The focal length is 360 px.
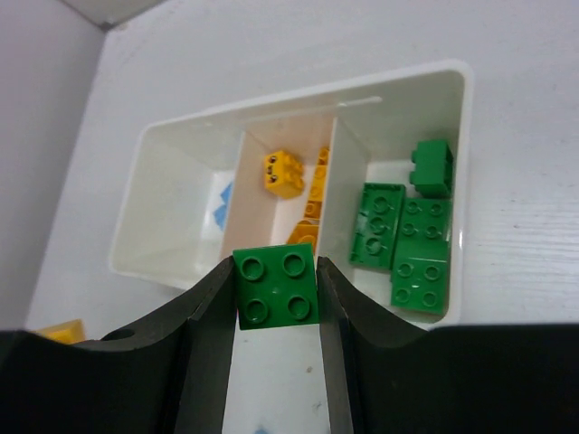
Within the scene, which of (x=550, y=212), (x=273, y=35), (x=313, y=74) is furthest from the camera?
(x=273, y=35)

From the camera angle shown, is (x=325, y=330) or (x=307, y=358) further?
(x=307, y=358)

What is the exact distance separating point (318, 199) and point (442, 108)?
0.113 m

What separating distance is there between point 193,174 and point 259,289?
270 millimetres

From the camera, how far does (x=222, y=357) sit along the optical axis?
10.6 cm

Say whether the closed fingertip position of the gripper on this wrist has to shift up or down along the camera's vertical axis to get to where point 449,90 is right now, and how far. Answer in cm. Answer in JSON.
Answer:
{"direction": "up", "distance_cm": 9.1}

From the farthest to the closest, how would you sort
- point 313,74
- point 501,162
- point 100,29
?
point 100,29
point 313,74
point 501,162

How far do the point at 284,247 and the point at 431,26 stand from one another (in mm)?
267

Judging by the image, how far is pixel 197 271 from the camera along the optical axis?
1.245ft

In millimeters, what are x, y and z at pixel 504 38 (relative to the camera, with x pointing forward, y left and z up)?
(264, -159, 136)

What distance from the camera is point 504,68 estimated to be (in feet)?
0.850

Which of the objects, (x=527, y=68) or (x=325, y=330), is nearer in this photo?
(x=325, y=330)

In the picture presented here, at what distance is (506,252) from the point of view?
0.231m

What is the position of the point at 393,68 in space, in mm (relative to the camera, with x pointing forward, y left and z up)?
(311, -89, 132)

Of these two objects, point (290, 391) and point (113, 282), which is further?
point (113, 282)

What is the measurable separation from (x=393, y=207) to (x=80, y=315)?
45.5 centimetres

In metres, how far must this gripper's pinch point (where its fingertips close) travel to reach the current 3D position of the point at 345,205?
0.123

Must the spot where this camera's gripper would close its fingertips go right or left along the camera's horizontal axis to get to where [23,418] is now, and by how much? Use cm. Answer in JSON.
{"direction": "left", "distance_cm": 2.1}

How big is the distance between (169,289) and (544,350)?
0.407 metres

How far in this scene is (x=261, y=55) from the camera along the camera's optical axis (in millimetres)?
411

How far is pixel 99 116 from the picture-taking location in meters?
0.606

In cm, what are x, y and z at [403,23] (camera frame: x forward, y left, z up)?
(31.6, -10.0, 17.5)

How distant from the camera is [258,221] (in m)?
0.313

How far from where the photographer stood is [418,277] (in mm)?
221

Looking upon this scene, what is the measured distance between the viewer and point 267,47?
40.8 centimetres

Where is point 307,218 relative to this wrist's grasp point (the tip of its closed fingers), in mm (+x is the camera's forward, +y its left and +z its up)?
(141, -18, 20)

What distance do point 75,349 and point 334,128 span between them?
22.5 centimetres
